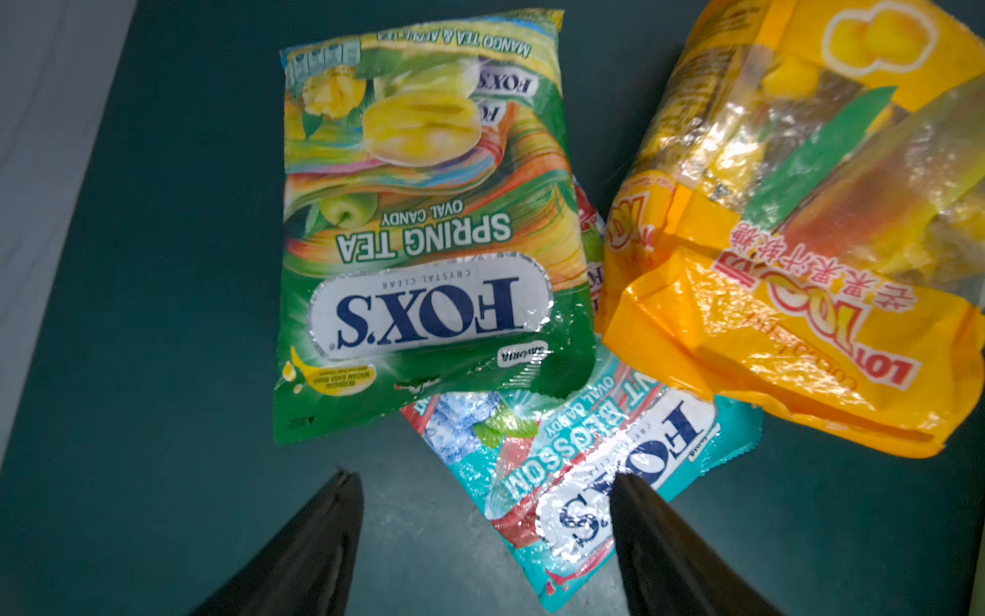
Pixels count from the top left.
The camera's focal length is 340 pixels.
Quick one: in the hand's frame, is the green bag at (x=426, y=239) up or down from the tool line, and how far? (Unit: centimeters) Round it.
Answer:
up: 5 centimetres
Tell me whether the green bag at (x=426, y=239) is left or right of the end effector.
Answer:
left
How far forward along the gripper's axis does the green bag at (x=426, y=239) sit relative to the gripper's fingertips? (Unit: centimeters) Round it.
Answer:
7 centimetres
